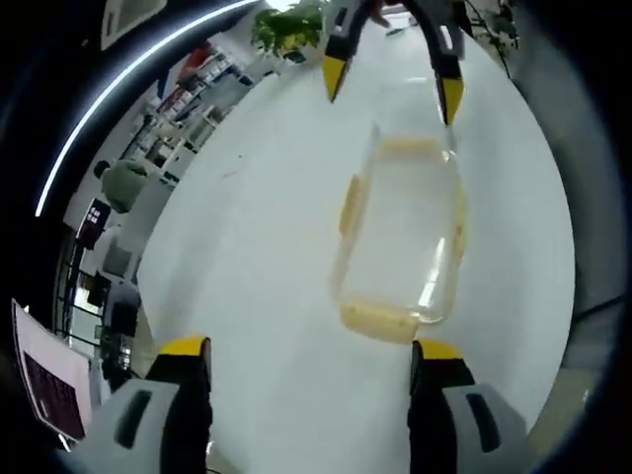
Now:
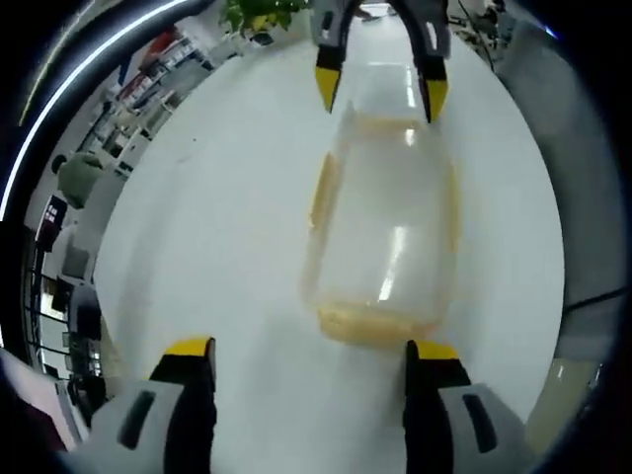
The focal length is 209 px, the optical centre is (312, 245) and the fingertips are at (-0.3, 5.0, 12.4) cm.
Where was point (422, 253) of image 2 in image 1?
[434, 257]
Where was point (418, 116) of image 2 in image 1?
[436, 133]
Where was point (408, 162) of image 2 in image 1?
[426, 178]
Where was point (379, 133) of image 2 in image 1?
[402, 153]
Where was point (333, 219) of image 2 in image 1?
[359, 229]
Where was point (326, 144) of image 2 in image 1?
[355, 164]
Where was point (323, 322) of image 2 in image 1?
[347, 319]
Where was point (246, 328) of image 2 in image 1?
[279, 325]
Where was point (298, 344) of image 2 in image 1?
[325, 338]
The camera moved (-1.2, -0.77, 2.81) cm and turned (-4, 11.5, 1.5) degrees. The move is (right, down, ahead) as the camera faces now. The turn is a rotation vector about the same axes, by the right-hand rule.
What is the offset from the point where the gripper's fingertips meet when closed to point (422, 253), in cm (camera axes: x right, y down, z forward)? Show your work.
Same point in image 1: (434, 257)
Lens distortion: too large to triangulate
Estimated depth ≈ 13.6 cm
Right of the camera ≈ 8.0 cm
Down from the camera ≈ 0.6 cm
Offset = (right, down, depth) - fingertips = (8.0, 0.6, 13.6) - (-0.3, 5.0, 12.4) = (8.3, -4.4, 1.2) cm
Between the fingers? no
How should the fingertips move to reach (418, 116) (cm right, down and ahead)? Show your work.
Same point in image 1: (436, 133)
Lens distortion: too large to triangulate
Estimated depth ≈ 17.6 cm
Right of the camera ≈ 11.8 cm
Down from the camera ≈ -14.4 cm
Offset = (right, down, depth) - fingertips = (11.8, -14.4, 17.6) - (-0.3, 5.0, 12.4) = (12.1, -19.4, 5.2) cm
Between the fingers? no
